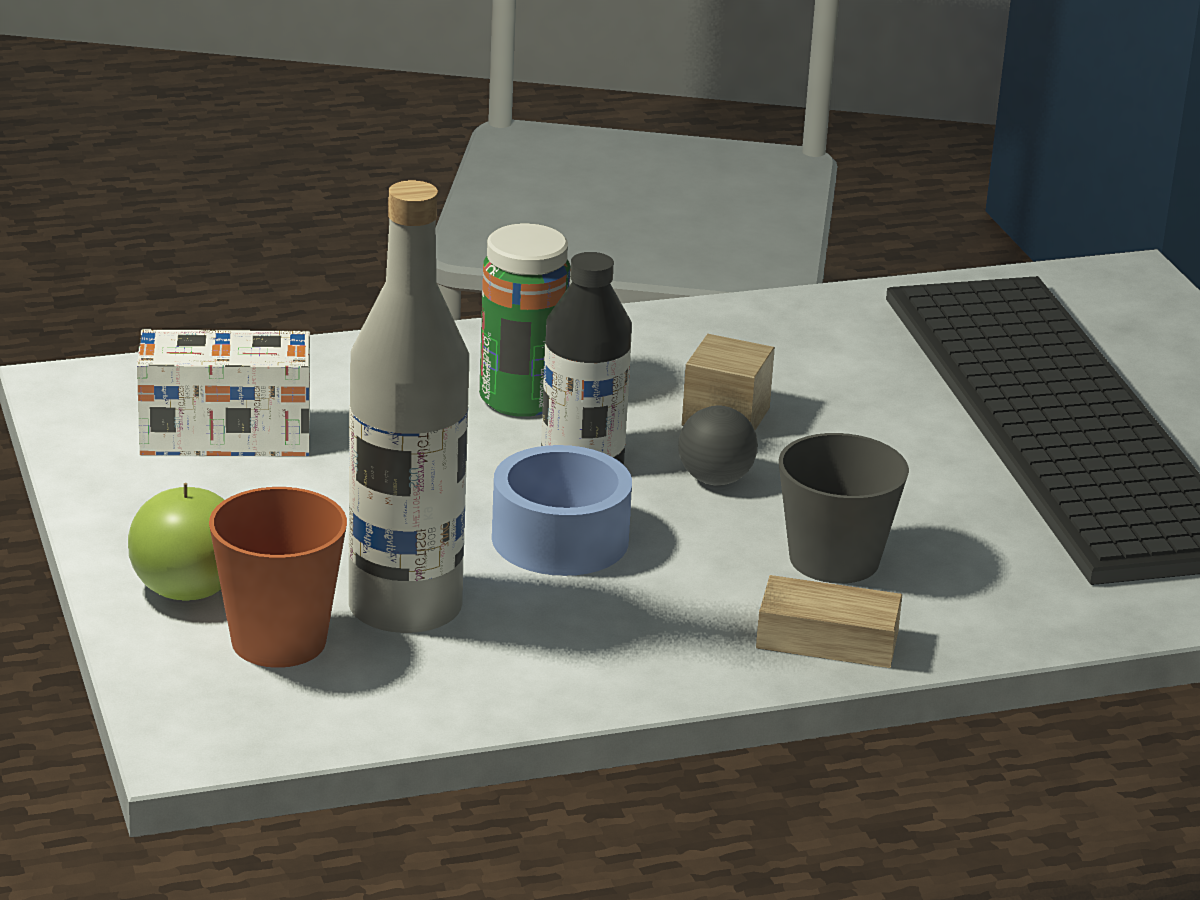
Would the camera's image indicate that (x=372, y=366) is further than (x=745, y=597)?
No

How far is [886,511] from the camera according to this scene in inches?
82.25

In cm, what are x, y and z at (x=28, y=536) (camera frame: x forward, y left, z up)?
(375.5, 69.0, -10.4)

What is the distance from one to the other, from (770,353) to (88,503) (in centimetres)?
51.0

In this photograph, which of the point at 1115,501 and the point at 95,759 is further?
the point at 95,759

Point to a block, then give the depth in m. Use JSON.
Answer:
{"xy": [829, 621], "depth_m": 2.019}

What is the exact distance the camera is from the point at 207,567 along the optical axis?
6.637 feet

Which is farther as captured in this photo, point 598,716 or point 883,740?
point 883,740

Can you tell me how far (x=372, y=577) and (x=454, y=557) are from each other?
0.055 meters

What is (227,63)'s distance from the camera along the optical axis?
504.9cm

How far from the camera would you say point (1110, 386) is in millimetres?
2347

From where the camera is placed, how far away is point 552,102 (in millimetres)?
4973

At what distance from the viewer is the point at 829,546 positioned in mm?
2096

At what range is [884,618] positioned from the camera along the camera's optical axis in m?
2.024

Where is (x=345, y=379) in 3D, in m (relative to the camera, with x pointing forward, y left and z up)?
(2.335, 0.191, 0.053)

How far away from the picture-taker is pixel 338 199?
181.93 inches

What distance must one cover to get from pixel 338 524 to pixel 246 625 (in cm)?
8.7

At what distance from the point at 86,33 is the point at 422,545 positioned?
325.5 cm
